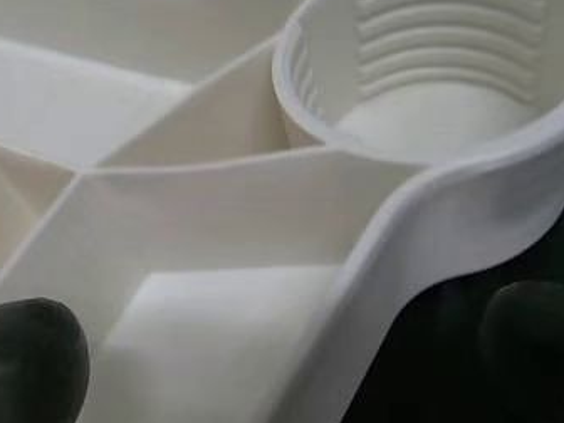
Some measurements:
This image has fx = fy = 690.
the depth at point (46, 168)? about 13.8cm
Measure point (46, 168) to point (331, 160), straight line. about 6.4cm
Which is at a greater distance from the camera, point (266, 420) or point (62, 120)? point (62, 120)
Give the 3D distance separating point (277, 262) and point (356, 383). about 2.9cm
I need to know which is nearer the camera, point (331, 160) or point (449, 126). point (331, 160)
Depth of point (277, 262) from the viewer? about 13.0cm
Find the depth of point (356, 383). about 11.4cm
